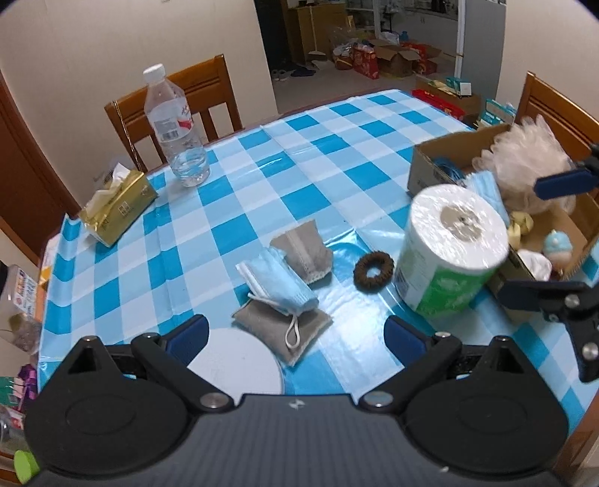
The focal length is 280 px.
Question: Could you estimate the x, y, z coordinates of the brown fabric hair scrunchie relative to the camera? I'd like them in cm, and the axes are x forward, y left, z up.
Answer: 30.8, -8.9, -0.9

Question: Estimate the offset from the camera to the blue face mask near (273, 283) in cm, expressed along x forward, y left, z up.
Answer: 26.6, 2.2, -3.0

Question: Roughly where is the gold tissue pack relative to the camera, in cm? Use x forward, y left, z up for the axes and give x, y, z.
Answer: 39.3, 29.9, 7.7

